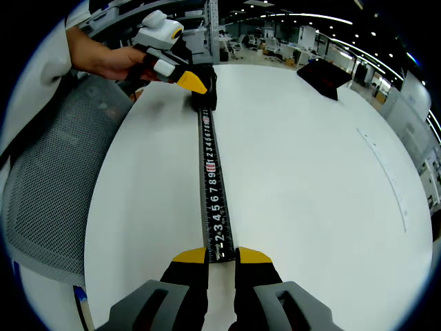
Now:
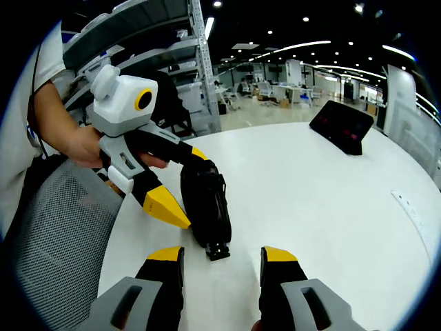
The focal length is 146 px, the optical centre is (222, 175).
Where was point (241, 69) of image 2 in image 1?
[250, 23]
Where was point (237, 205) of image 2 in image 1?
[223, 99]
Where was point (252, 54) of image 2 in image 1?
[265, 11]
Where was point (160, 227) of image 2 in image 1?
[165, 111]
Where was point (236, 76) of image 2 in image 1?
[243, 29]
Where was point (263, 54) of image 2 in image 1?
[277, 13]
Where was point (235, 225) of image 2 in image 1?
[220, 107]
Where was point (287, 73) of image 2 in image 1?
[300, 36]
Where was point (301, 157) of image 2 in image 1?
[279, 86]
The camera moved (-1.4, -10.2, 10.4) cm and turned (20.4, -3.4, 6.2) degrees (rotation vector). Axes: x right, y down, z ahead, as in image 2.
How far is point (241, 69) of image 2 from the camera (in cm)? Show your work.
In image 1: (250, 23)
Lens distortion: too large to triangulate
Estimated depth: about 457.6 cm
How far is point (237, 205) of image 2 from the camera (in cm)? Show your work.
In image 1: (223, 99)
Lens distortion: too large to triangulate
Estimated depth: about 22.5 cm
